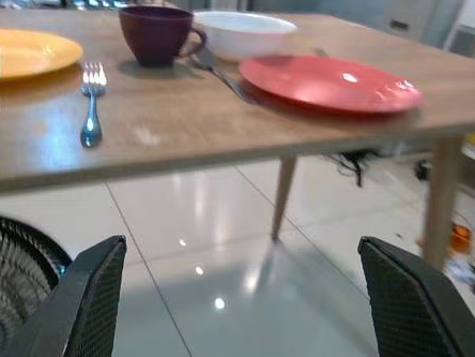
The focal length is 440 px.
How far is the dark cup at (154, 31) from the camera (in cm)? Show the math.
Physical size ≈ 8.7 cm
Edge pixels: (128, 45), (191, 14)
Size in the image = √((191 - 128)² + (45 - 14)²) = 70 px
Depth = focal length × physical size / size in the image = 440 × 8.7 / 70 = 54.7 cm
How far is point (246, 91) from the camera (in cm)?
48.5
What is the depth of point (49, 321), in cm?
7.4
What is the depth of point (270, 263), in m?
1.253
